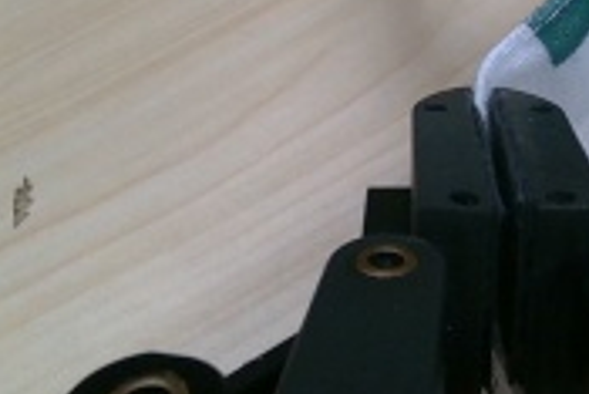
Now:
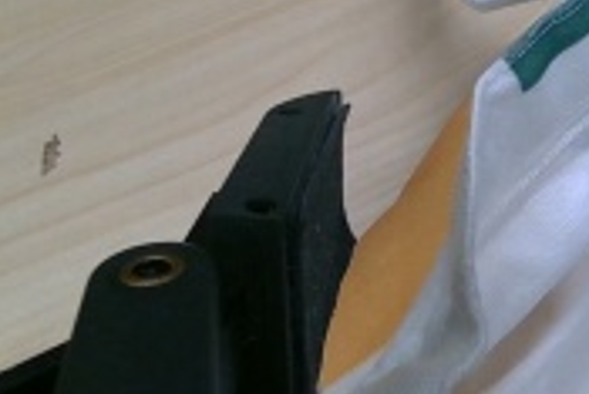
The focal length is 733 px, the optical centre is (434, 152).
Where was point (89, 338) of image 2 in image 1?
on the gripper
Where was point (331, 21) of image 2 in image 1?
[327, 15]
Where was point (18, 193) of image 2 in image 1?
out of view
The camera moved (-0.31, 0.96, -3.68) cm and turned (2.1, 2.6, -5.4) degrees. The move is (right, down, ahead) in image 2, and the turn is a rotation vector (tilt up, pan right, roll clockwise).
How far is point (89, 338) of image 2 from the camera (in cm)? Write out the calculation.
Match in image 1: it moves with the camera, so can't triangulate
Depth ~ 6.5 cm
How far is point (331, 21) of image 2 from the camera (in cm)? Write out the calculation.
Match in image 1: (327, 15)
Lens distortion: small
Without the rotation = (327, 15) rotated by (-2.1, -2.6, 5.4) degrees = (306, 31)
Disparity in x = 306 - 331 = -25 px
Pixels from centre = 306 - 434 = -128 px
Depth = (focal length * move right - pixels from centre * move ahead) / disparity = (733 * (-0.31) - (-128) * (-3.68)) / (-25) = (-227.23 - 471.04) / (-25) = -698.27 / (-25) = 27.9 cm
